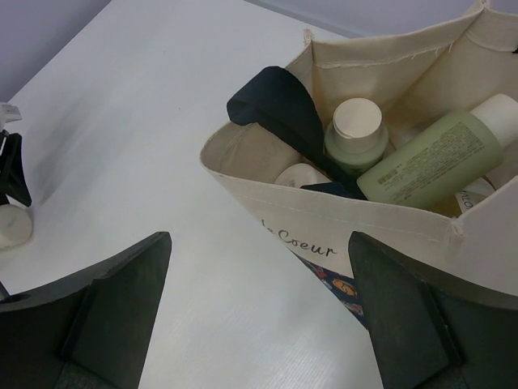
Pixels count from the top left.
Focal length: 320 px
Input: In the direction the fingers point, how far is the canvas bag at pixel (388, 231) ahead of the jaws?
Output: The canvas bag at pixel (388, 231) is 33mm ahead.
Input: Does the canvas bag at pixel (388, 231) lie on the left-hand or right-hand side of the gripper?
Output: Right, I think.
